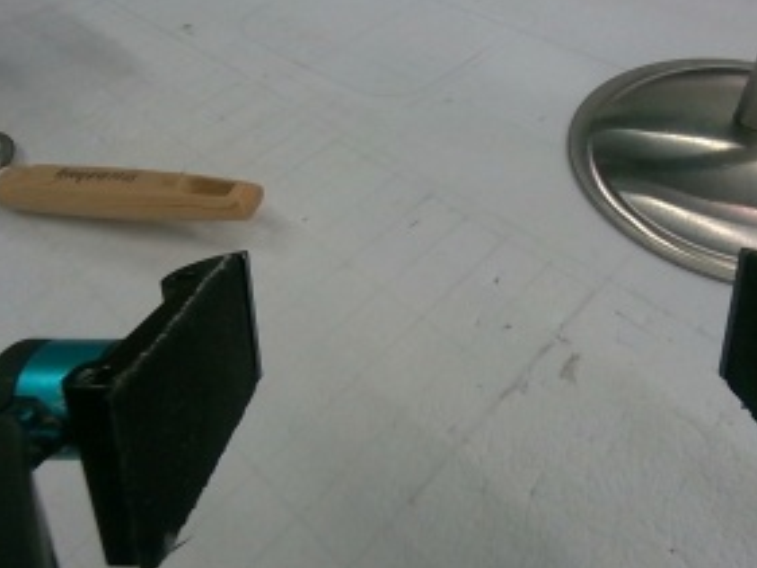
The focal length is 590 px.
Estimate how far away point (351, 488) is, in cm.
16.6
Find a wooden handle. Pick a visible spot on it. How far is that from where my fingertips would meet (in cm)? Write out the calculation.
Where the fingertips would meet: pixel (474, 292), depth ≈ 11.2 cm
Wooden handle: pixel (92, 192), depth ≈ 22.3 cm
Forward = object depth - fingertip depth = 22.3 - 11.2 = 11.1 cm
Right of the fingertips ≈ -13.7 cm
Down from the fingertips ≈ -3.2 cm
Total distance = sqrt(forward^2 + right^2 + down^2) = sqrt(11.1^2 + (-13.7)^2 + (-3.2)^2) = 17.9 cm
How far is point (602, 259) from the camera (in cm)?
21.5
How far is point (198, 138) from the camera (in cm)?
27.8
